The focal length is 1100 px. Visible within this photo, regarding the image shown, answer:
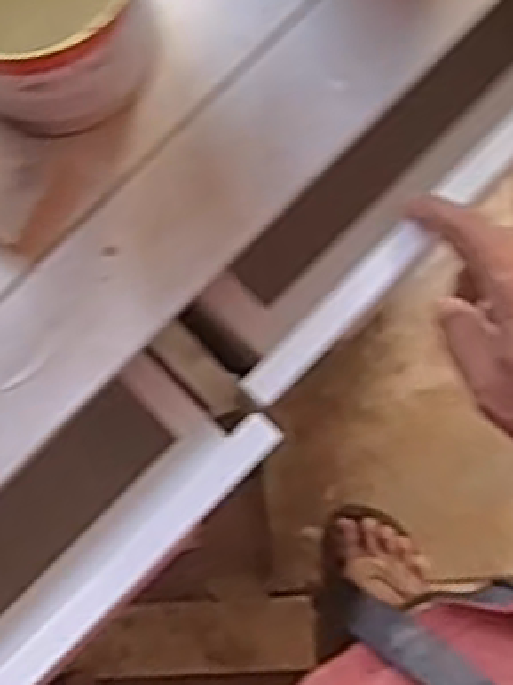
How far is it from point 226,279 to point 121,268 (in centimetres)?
7.1

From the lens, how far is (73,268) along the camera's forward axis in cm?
51.7

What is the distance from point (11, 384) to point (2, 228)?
2.90 inches

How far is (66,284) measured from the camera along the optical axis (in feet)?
1.694

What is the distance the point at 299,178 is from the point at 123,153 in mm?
86

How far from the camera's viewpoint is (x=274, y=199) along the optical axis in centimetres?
52.4

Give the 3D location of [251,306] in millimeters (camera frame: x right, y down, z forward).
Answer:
(-3, -20, 571)

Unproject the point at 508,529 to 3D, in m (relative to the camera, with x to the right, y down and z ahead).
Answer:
(0.296, 0.217, 1.362)

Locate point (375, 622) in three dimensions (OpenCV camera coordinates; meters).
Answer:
(0.060, 0.141, 0.589)

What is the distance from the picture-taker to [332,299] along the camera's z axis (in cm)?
55.5

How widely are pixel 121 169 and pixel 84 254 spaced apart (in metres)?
0.045

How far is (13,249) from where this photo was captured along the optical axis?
510 millimetres

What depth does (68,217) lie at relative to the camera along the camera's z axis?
517 mm

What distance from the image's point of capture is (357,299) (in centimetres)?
55.4

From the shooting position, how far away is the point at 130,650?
133.2cm

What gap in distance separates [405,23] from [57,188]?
194mm

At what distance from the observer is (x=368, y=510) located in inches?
53.47
